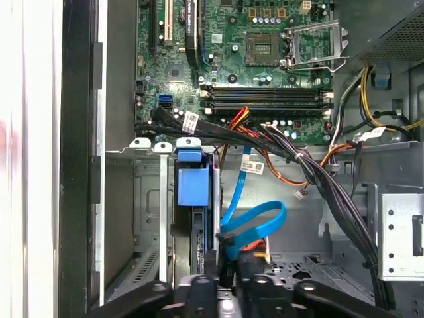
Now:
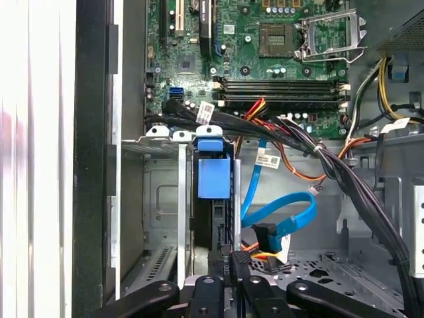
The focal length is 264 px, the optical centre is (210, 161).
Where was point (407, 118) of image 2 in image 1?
[383, 127]
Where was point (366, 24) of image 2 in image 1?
[347, 35]
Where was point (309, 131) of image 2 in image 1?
[293, 137]
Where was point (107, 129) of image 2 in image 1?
[92, 141]
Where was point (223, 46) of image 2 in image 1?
[211, 55]
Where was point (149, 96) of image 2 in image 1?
[139, 104]
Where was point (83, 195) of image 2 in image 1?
[69, 203]
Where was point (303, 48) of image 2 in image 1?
[288, 56]
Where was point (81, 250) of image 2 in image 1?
[66, 255]
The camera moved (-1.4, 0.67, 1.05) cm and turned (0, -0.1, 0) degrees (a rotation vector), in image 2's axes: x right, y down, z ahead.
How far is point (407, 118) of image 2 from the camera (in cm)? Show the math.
In image 1: (383, 127)
Lens distortion: small
Without the rotation = (383, 127) rotated by (0, 0.1, 0) degrees = (384, 127)
Disparity in x = 384 - 407 = -23 px
Pixels from centre = 384 - 210 = 174 px
Depth = (focal length * move right - pixels from centre * move ahead) / disparity = (264 * (-1.4) - 174 * 1.05) / (-23) = (-369.6 - 182.7) / (-23) = -552.3 / (-23) = 24.0 cm
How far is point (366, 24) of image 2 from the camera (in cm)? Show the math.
In image 1: (347, 35)
Lens distortion: small
Without the rotation = (347, 35) rotated by (0, 0.1, 0) degrees = (348, 35)
Disparity in x = 348 - 366 = -18 px
Pixels from centre = 348 - 210 = 138 px
Depth = (focal length * move right - pixels from centre * move ahead) / disparity = (264 * (-1.4) - 138 * 1.05) / (-18) = (-369.6 - 144.9) / (-18) = -514.5 / (-18) = 28.6 cm
